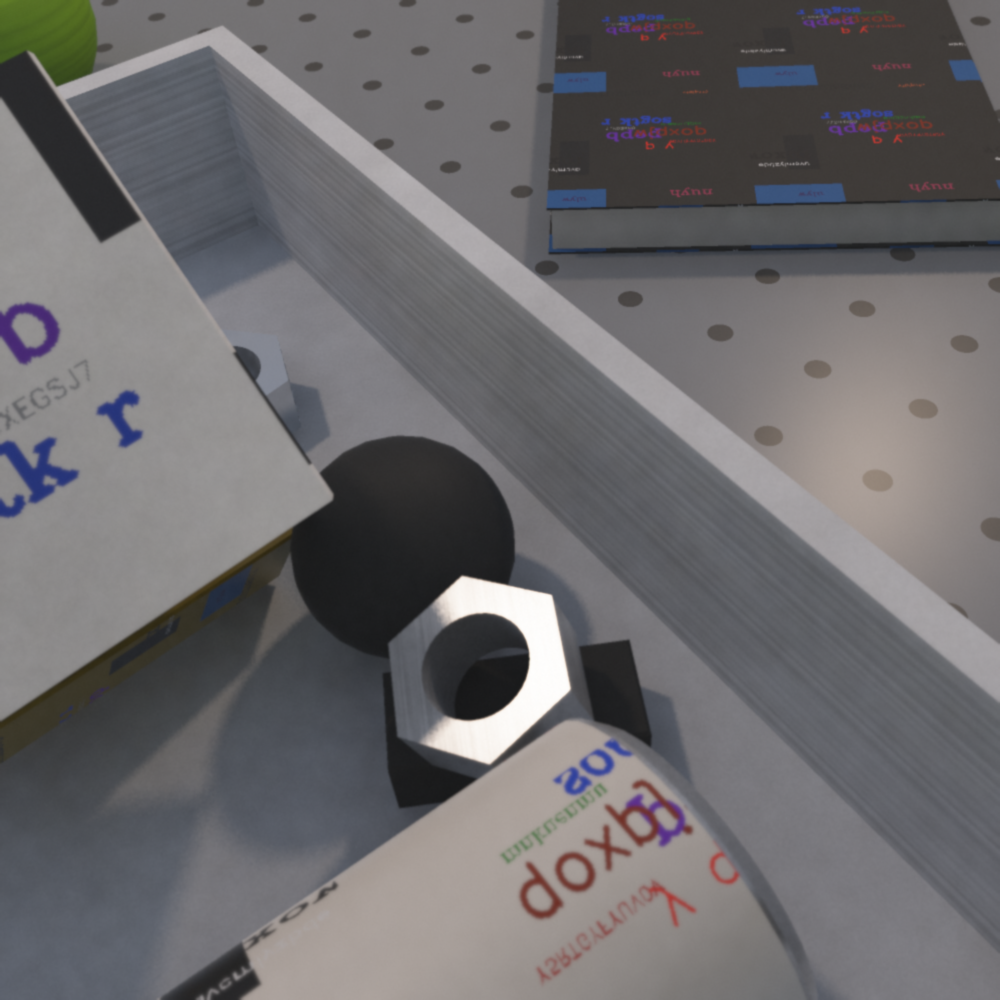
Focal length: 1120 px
- how much behind point 437,863 is point 809,188
A. 45 cm
B. 21 cm
- B.
- What distance is there between the ball seen at 398,537 and point 34,661?
A. 5 cm
B. 9 cm
- B.
- what is distance of point 24,963 to the camera
A. 25 cm
B. 76 cm
C. 44 cm
D. 14 cm
- A.
